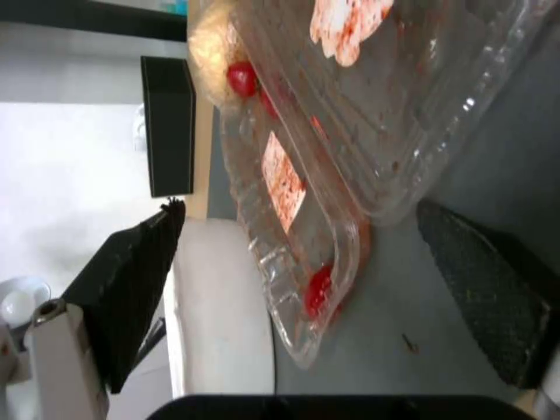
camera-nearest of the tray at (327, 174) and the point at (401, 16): the point at (401, 16)
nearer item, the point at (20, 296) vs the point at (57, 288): the point at (20, 296)
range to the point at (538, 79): 0.087 m
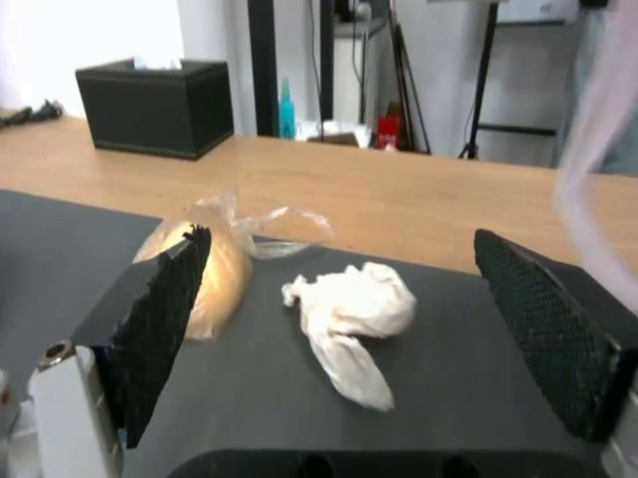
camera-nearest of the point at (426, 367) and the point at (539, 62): the point at (426, 367)
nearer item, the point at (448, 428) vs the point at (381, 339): the point at (448, 428)
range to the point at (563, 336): 0.082 m
